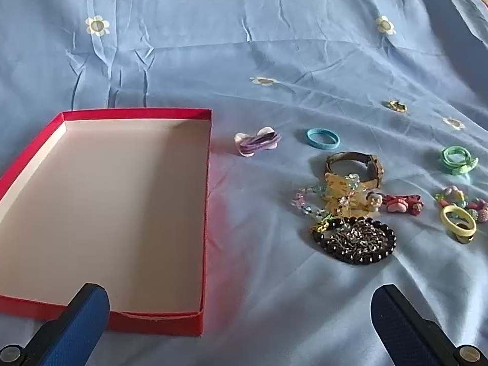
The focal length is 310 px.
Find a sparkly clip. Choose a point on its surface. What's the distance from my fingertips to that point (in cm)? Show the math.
Where the fingertips would meet: pixel (240, 279), depth ≈ 13.1 cm
Sparkly clip: pixel (267, 139), depth ≈ 34.1 cm
Forward = object depth − fingertip depth = 34.1 − 13.1 = 21.0 cm
Right of the fingertips ≈ 3.0 cm
Down from the fingertips ≈ -9.9 cm
Distance = √(forward² + right² + down²) = √(21.0² + 3.0² + (-9.9)²) = 23.4 cm
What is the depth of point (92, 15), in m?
0.454
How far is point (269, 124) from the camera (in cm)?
38.5
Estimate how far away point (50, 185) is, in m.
0.284
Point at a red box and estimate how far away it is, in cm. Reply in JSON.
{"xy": [103, 201], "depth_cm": 27.3}
